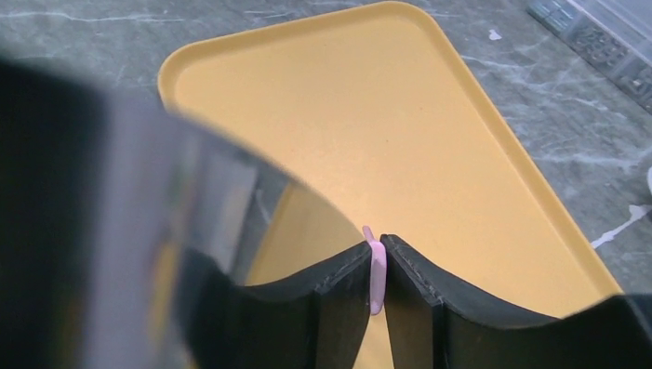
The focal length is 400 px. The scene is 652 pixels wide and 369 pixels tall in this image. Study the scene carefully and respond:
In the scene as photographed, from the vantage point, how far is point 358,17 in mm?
333

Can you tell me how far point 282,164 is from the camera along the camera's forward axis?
0.27m

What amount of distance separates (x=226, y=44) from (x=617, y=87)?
1.049 ft

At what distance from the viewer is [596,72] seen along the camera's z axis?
34.4 cm

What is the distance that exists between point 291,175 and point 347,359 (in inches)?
6.79

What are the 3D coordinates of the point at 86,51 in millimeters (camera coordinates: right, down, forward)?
(-179, -99, 298)

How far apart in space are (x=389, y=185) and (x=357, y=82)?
0.09 meters

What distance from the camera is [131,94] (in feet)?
0.94

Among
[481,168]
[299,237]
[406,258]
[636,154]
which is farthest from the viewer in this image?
[636,154]

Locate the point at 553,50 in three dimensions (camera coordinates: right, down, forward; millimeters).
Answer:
(196, -115, 350)

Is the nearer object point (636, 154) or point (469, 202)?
point (469, 202)

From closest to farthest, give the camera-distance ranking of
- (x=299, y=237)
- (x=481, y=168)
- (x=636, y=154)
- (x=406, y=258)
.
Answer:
(x=406, y=258) → (x=299, y=237) → (x=481, y=168) → (x=636, y=154)

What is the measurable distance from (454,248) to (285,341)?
21.0 centimetres

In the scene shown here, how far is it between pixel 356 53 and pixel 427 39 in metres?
0.06

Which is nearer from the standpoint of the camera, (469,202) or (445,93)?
(469,202)

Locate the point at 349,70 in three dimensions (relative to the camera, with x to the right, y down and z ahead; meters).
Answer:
(0.018, -0.088, 0.311)

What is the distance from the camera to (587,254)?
0.26 m

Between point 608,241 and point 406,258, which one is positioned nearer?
point 406,258

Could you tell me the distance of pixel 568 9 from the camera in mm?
335

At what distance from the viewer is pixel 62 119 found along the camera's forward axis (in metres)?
0.27

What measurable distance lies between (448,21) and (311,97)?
151 mm

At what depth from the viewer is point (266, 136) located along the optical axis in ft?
0.91

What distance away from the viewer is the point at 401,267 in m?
0.10
